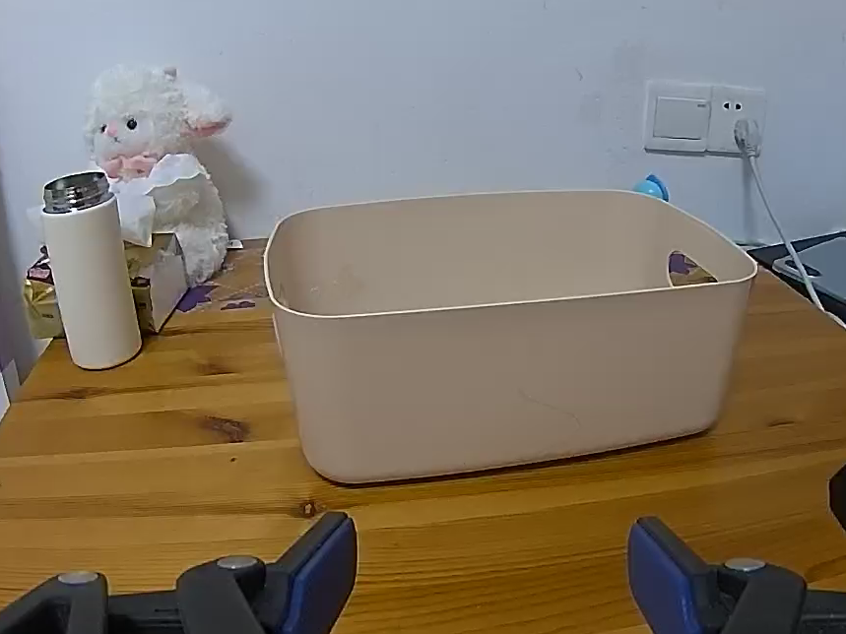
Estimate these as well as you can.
Input: When handing tools across in bottom-to-top image order, which of the white plush lamb or the white thermos passes over first?
Output: the white thermos
Input: If the beige plastic bin at pixel (505, 351) were laid flat and centered on top of the white thermos, would it overhang the edges?
Output: yes
Input: Is more or less of the white plush lamb found on the photo's right half than on its left half?
Output: less
Input: Which is safer from a crop that removes the bottom part of the photo, the white plush lamb or the white thermos?
Output: the white plush lamb
Input: Is the arm less likely to bump nearby things while moving the beige plastic bin at pixel (505, 351) than while moving the white thermos?
Output: no
Input: Poking the white thermos so it moves toward the image's vertical centre line: left or right side?
Output: left
